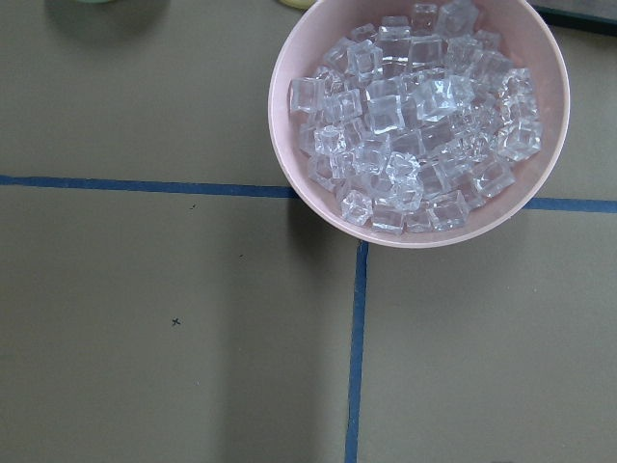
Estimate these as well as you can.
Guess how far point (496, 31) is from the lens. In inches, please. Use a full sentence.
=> Point (496, 31) is at a depth of 13.3 inches.
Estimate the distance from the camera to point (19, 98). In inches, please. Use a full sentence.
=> Point (19, 98) has a depth from the camera of 17.6 inches.
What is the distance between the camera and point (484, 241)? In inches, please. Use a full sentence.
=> The depth of point (484, 241) is 15.4 inches.
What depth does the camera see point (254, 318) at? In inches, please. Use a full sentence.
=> From where the picture was taken, point (254, 318) is about 16.0 inches away.
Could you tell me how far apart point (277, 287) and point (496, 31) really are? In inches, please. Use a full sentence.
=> The distance from point (277, 287) to point (496, 31) is 10.8 inches.
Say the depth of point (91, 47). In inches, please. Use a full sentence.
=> Point (91, 47) sits 17.5 inches from the camera.
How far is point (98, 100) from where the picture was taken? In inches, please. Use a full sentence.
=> The camera depth at point (98, 100) is 17.3 inches.
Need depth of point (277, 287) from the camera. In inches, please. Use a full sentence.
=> From where the picture was taken, point (277, 287) is about 16.0 inches away.
